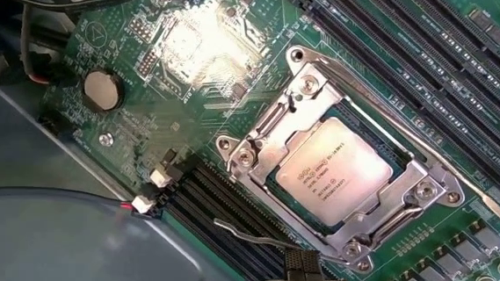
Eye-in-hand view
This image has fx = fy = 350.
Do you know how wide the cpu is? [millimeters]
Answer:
38 mm
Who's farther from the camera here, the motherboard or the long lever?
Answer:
the motherboard
